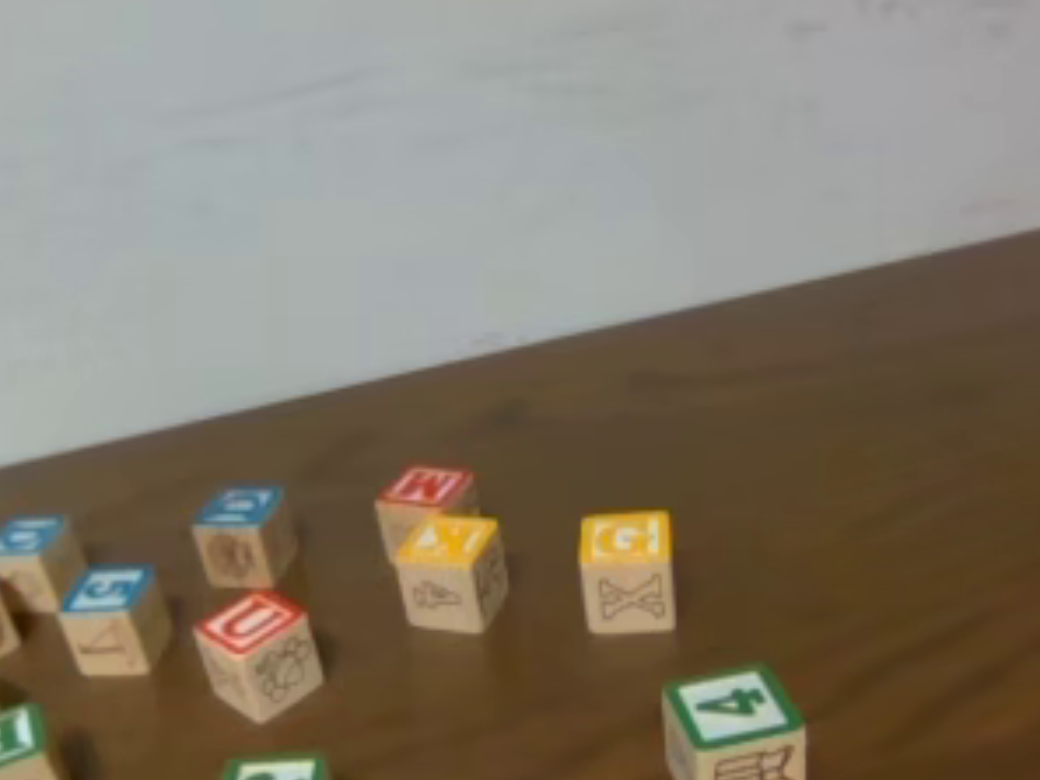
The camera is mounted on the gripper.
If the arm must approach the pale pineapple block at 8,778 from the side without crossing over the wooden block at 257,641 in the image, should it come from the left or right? left
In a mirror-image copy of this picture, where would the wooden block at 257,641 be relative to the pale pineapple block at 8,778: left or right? left
